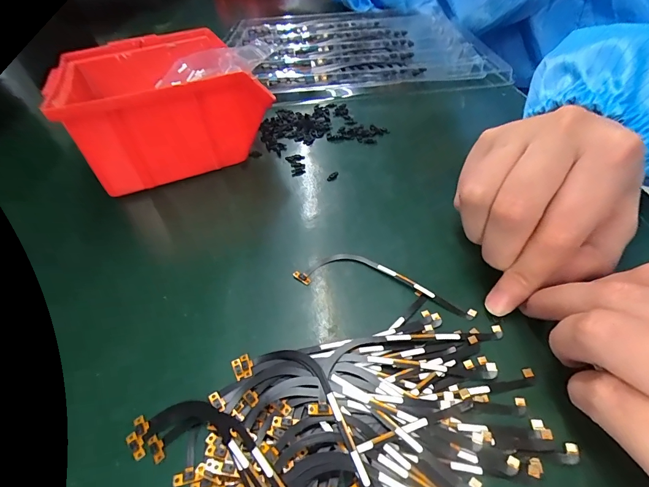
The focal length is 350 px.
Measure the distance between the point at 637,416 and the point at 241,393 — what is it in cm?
12.7

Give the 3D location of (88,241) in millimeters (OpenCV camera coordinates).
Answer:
(-169, -2, 248)

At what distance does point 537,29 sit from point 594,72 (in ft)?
1.45

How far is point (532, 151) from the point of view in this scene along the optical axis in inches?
5.71

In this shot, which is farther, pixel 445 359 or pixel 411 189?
pixel 411 189

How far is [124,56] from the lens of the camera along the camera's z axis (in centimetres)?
28.1

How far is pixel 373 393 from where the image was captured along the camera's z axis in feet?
0.43

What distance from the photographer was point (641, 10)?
0.51 metres

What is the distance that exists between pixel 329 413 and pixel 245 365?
0.04 meters

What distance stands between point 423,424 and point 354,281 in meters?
0.07

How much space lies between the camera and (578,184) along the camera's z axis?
13.5 cm

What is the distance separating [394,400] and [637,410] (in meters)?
0.07

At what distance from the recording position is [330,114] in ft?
0.99

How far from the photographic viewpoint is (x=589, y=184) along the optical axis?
134 mm

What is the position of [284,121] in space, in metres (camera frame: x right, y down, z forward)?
(-0.034, -0.104, 0.296)

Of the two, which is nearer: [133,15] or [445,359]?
[445,359]

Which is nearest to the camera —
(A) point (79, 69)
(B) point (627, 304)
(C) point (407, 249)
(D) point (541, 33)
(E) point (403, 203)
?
(B) point (627, 304)

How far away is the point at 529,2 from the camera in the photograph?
0.46m

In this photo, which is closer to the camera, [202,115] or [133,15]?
[202,115]

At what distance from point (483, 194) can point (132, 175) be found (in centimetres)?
21.7

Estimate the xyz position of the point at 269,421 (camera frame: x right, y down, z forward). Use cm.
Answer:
(-2.1, 6.7, 13.0)

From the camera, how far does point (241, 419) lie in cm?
13.2

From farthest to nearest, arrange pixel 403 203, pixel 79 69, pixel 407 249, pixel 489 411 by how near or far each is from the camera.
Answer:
pixel 79 69, pixel 403 203, pixel 407 249, pixel 489 411
